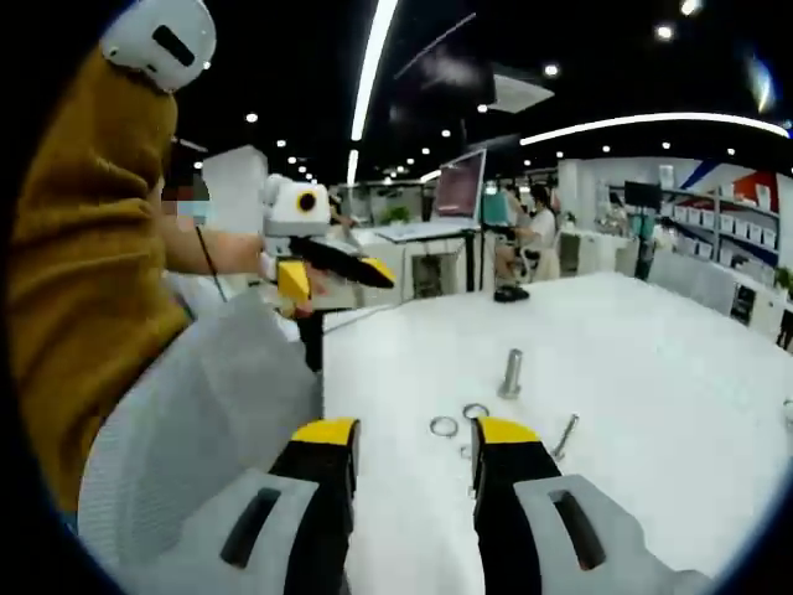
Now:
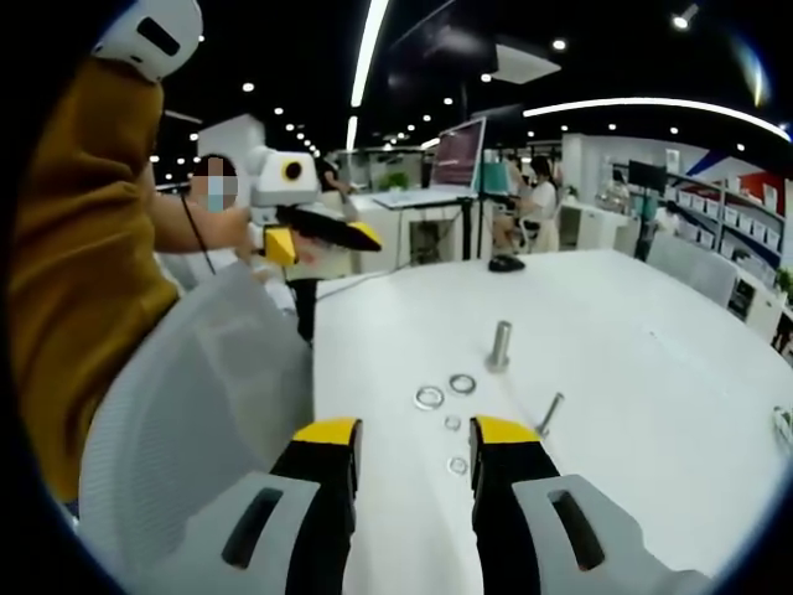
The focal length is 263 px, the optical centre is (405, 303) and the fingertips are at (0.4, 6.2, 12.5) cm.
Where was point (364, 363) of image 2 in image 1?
[374, 394]
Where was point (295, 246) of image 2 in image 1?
[308, 279]
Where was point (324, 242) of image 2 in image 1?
[335, 275]
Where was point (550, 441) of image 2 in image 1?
[565, 463]
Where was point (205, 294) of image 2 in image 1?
[214, 322]
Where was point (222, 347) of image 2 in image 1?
[227, 379]
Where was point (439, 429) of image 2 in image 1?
[453, 457]
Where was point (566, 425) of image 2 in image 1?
[582, 446]
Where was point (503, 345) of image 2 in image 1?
[515, 373]
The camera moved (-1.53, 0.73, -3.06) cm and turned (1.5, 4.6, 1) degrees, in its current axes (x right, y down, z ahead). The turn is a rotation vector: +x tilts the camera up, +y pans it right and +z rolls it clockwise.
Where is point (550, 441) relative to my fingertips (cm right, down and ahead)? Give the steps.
In image 1: (565, 463)
Lens distortion: too large to triangulate
Depth by eye ≈ 21.1 cm
Right of the camera ≈ 14.9 cm
Down from the camera ≈ 14.1 cm
Offset = (right, down, depth) - fingertips = (14.9, 14.1, 21.1) - (0.4, 6.2, 12.5) = (14.5, 7.9, 8.6) cm
Between the fingers? no
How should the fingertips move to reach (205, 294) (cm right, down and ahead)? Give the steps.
In image 1: (214, 322)
Lens distortion: too large to triangulate
Depth by eye ≈ 23.1 cm
Right of the camera ≈ -22.3 cm
Down from the camera ≈ -1.0 cm
Offset = (right, down, depth) - fingertips = (-22.3, -1.0, 23.1) - (0.4, 6.2, 12.5) = (-22.7, -7.2, 10.6) cm
Between the fingers? no
